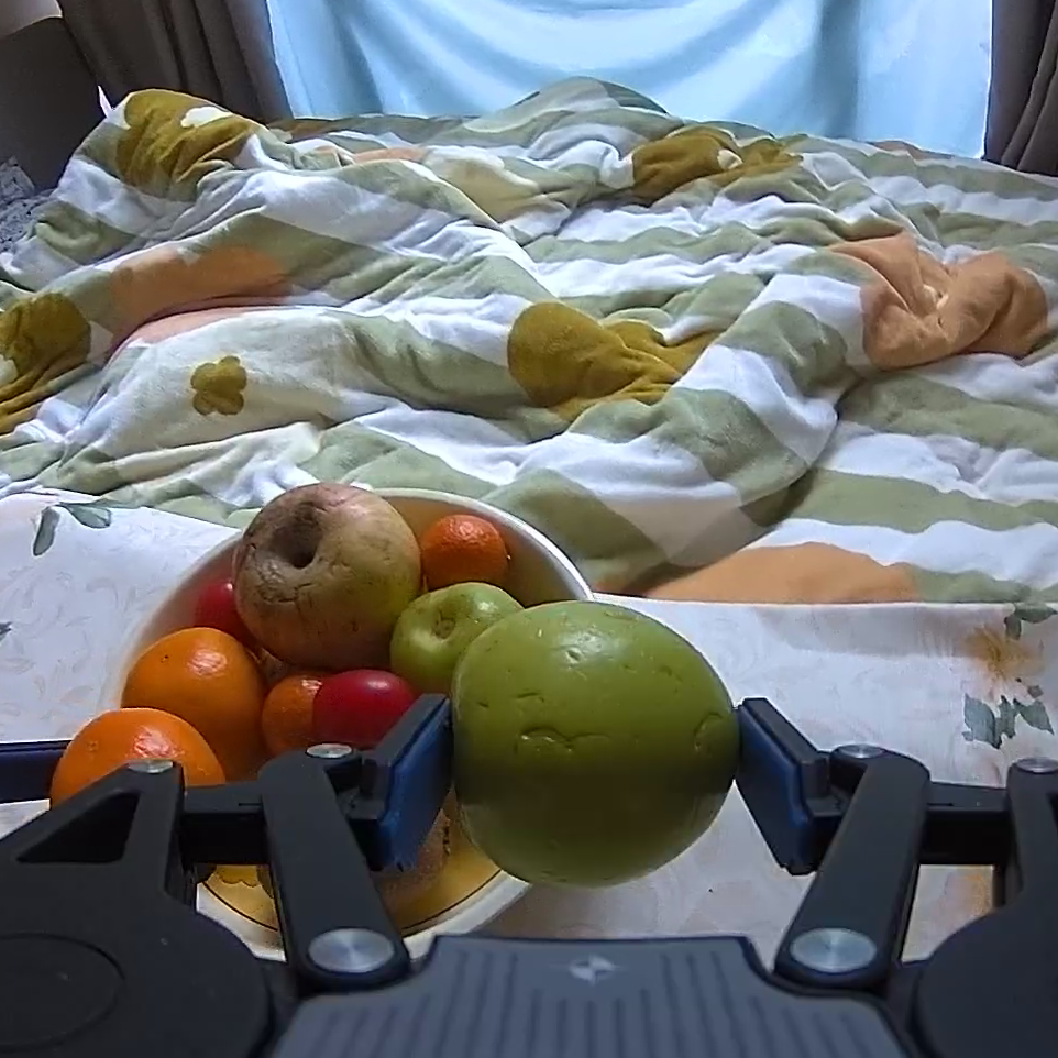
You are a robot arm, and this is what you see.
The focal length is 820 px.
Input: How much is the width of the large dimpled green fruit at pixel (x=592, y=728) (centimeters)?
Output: 4.4
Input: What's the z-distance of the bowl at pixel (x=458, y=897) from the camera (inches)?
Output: 9.1
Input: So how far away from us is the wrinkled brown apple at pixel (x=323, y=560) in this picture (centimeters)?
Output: 27.4
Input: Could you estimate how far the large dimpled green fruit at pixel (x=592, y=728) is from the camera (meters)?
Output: 0.117
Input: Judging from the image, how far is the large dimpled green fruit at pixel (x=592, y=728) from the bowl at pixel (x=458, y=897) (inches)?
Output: 5.8
